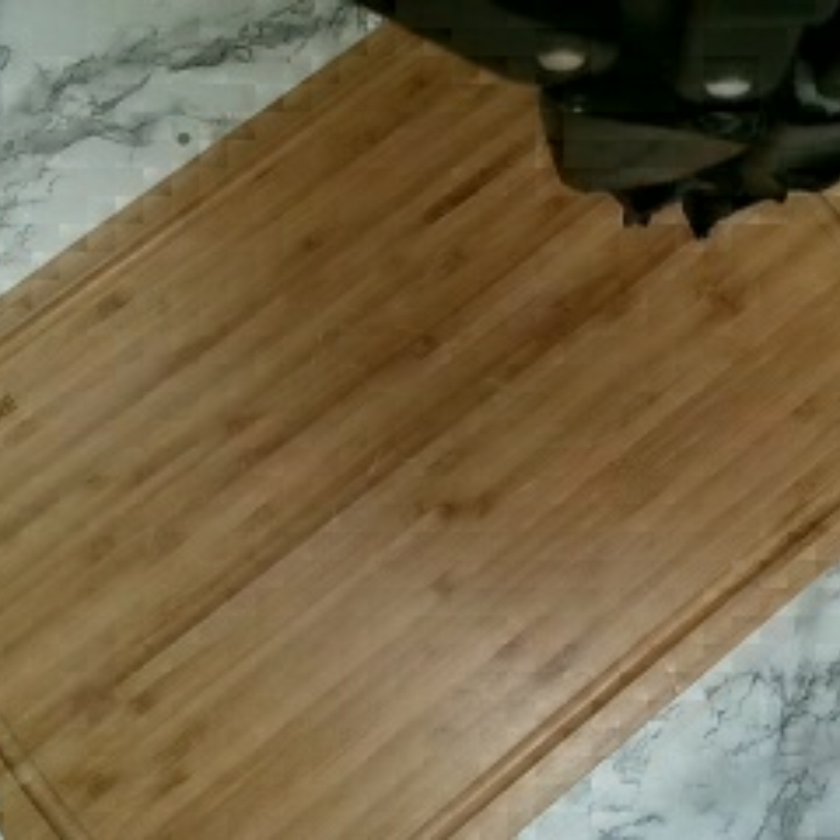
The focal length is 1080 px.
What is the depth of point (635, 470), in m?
0.432
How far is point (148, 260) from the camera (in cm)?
45.4
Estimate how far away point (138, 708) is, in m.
0.418
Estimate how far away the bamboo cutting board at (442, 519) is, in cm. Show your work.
Actual size ≈ 29.7 cm
Edges: (188, 165), (609, 751)
Size in pixels = √((609 - 188)² + (751 - 165)²) = 722 px
Depth = focal length · actual size / size in pixels = 1080 · 29.7 / 722 = 44.4 cm
